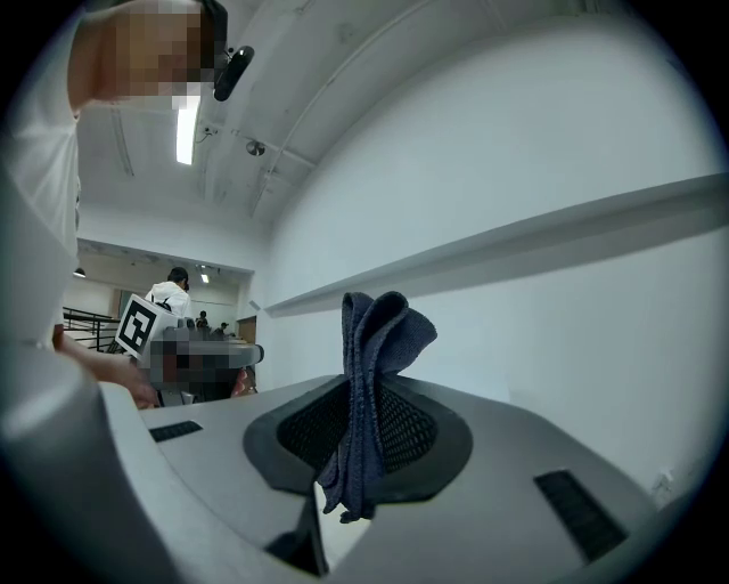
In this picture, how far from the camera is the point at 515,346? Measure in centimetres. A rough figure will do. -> 50 cm.
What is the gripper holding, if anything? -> A dark blue cloth
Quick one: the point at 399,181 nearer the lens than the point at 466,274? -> No.
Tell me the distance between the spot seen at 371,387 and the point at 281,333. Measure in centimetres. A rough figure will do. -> 245 cm.
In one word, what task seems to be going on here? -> Folding
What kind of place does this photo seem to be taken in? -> It is a large indoor room with white walls and a high ceiling with pipes and lights.
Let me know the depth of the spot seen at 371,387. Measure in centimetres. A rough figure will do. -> 9 cm.
